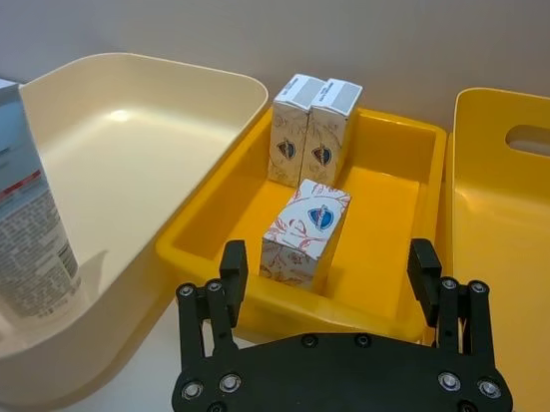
viewer distance to the lone carton	23 cm
the lone carton grasp width	4 cm
the lone carton major axis length	7 cm
